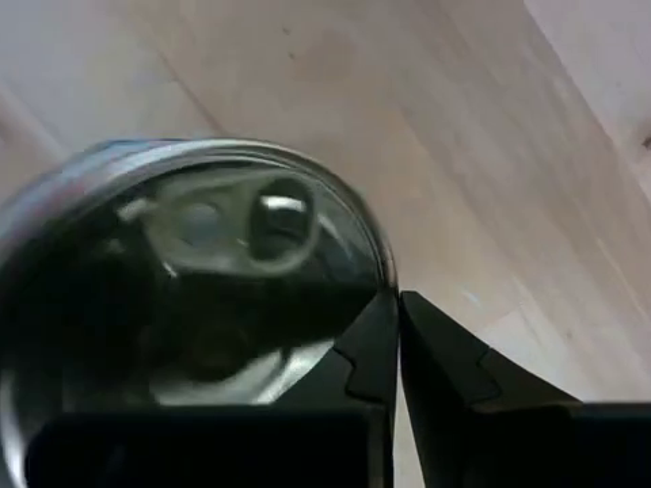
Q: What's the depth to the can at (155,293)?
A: 13.7 cm
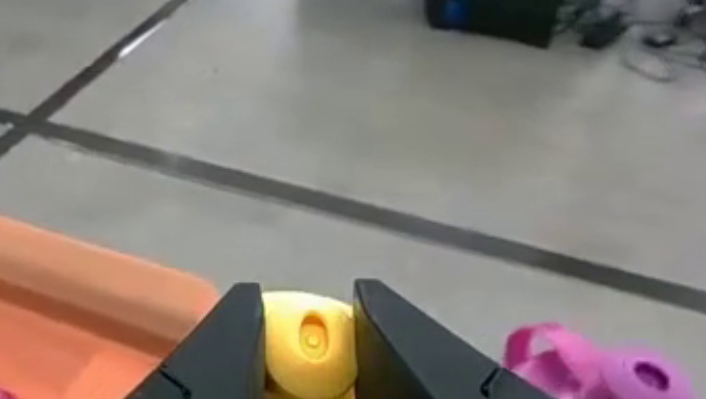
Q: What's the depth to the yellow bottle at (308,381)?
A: 9.5 cm
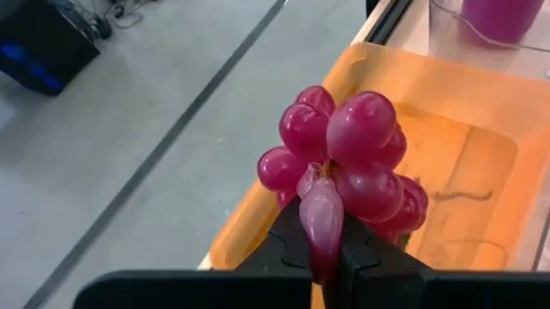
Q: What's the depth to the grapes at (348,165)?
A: 10.3 cm
